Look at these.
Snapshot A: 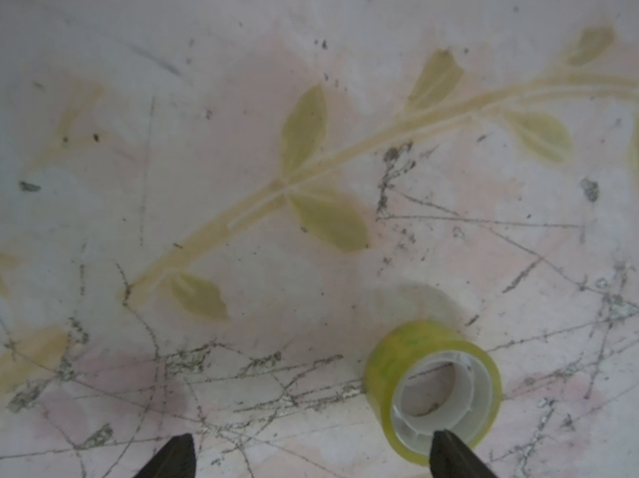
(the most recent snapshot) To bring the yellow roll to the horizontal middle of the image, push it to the left.
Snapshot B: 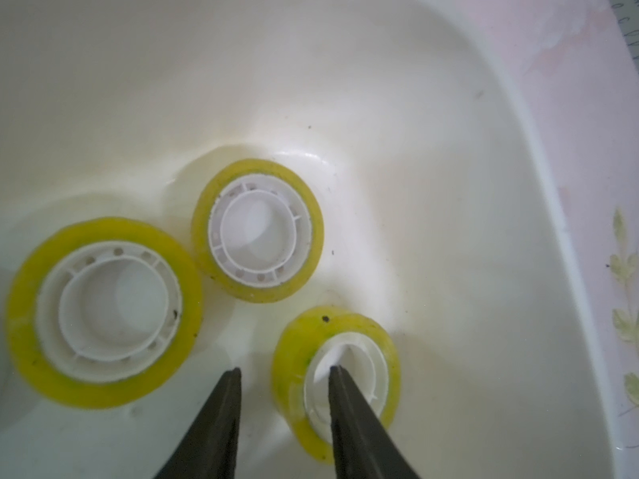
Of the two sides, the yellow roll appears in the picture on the left.
